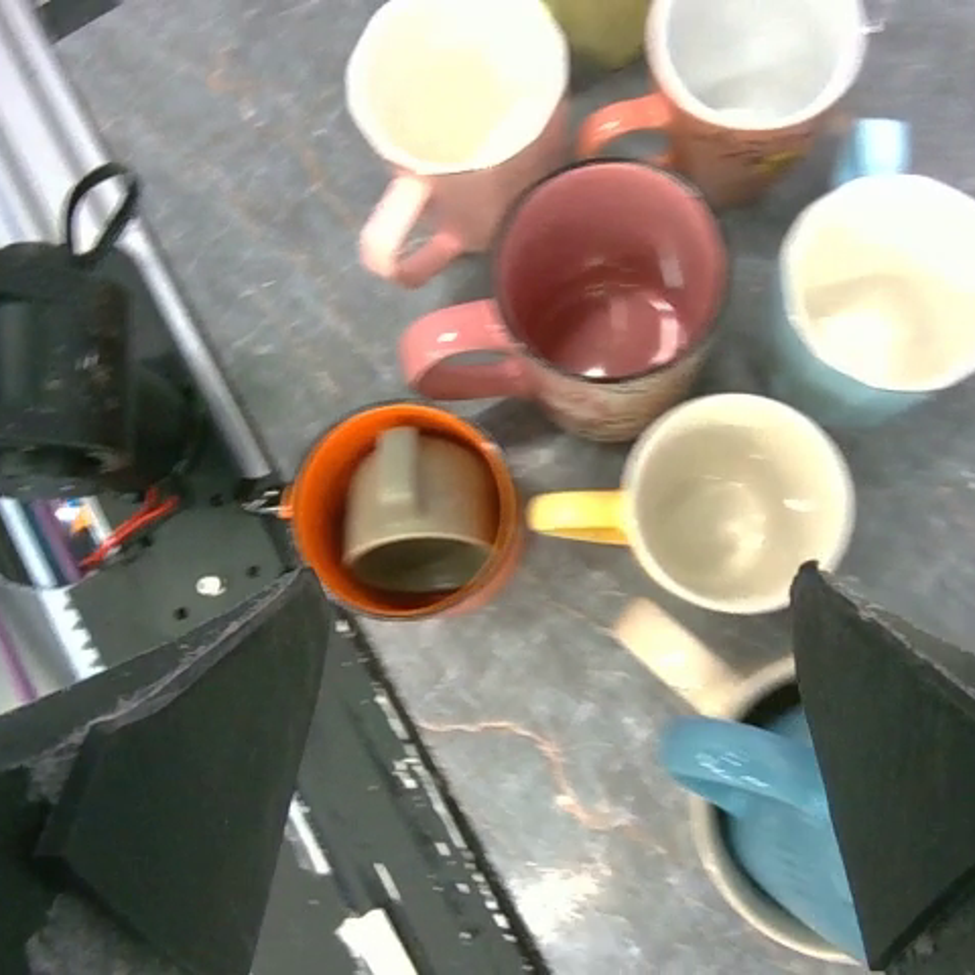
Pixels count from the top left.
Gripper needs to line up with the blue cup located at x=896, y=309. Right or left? Right.
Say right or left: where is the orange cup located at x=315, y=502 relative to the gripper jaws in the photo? Left.
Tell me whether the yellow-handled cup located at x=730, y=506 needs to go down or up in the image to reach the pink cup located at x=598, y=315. Up.
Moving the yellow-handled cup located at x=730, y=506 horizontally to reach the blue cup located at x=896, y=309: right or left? Right.
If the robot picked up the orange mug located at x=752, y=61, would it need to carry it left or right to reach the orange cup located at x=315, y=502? Left.
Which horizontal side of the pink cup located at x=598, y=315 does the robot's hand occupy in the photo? Left.
